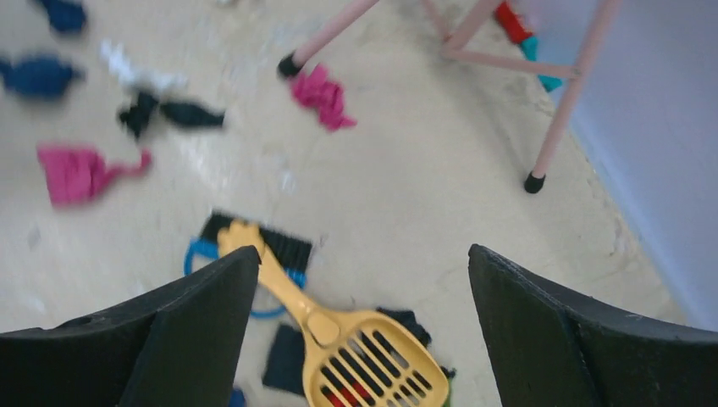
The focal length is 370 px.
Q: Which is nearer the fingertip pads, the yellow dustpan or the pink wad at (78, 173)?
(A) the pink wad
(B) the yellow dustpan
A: (B) the yellow dustpan
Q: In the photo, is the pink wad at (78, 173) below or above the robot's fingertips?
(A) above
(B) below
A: (A) above
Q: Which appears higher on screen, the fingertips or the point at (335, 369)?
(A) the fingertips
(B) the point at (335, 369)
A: (A) the fingertips
